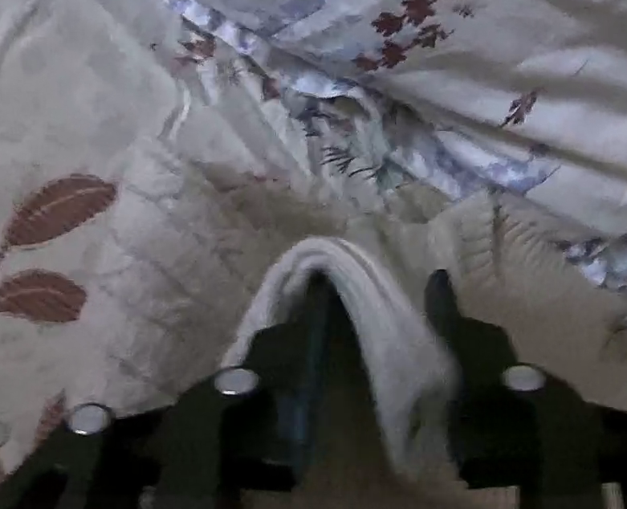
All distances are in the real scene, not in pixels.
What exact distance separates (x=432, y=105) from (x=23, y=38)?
0.462 ft

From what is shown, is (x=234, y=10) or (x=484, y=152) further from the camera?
(x=484, y=152)

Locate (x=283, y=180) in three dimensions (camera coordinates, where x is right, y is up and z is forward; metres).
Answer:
(-0.010, 0.025, 0.168)

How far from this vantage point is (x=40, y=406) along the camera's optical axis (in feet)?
0.333

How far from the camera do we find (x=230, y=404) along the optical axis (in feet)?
0.257

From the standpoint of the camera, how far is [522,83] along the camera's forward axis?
150 millimetres

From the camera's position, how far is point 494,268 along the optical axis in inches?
8.67

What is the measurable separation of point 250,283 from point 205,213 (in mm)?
21

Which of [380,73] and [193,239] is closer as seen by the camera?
[193,239]

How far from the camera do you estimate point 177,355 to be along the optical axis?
0.355ft

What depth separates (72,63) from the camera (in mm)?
127

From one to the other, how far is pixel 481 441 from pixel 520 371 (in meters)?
0.016

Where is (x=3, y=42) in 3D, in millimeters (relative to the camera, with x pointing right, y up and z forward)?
(-92, 55, 113)

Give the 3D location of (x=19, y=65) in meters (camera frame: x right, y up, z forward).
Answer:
(-0.086, 0.049, 0.116)

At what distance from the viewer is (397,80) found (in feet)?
0.512

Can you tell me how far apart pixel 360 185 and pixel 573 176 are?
96 millimetres

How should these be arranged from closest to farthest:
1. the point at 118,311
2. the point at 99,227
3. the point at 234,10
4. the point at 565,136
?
1. the point at 118,311
2. the point at 99,227
3. the point at 234,10
4. the point at 565,136

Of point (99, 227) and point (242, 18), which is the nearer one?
point (99, 227)

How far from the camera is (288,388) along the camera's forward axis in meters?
0.084

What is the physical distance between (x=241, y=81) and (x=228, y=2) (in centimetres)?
3.1

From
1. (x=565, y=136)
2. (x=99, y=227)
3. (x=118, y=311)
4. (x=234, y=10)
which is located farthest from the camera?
(x=565, y=136)

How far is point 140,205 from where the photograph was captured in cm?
11.0

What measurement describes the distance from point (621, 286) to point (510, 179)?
23.8 cm
